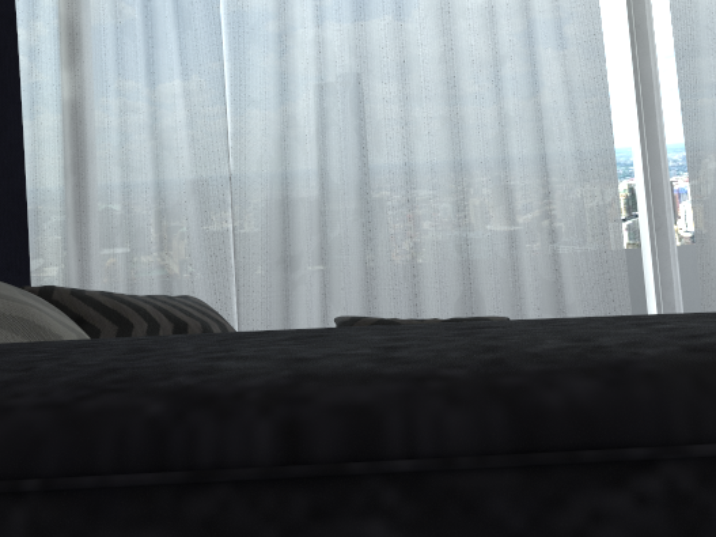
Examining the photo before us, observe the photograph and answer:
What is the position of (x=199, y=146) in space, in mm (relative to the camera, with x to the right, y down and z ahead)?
(-468, -360, 3506)

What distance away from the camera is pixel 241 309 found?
3459 mm

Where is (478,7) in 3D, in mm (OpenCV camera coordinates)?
(355, -769, 3546)

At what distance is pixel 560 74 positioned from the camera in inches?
138

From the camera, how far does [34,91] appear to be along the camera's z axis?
3.53 meters

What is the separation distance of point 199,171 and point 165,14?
51 centimetres

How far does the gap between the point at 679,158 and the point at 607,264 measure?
17.7 inches

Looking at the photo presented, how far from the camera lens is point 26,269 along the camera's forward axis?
3.44m

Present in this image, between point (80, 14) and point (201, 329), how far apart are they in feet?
4.60

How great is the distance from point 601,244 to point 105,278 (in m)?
1.43

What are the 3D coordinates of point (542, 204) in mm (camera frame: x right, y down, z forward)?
(521, -182, 3438)

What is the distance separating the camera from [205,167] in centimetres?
351

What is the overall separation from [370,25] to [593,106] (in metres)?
0.69

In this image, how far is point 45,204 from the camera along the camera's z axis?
11.5 feet

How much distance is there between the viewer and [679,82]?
3.43m

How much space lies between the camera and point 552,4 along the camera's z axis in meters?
3.51

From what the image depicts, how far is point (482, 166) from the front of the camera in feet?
11.5

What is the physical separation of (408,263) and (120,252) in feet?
2.78
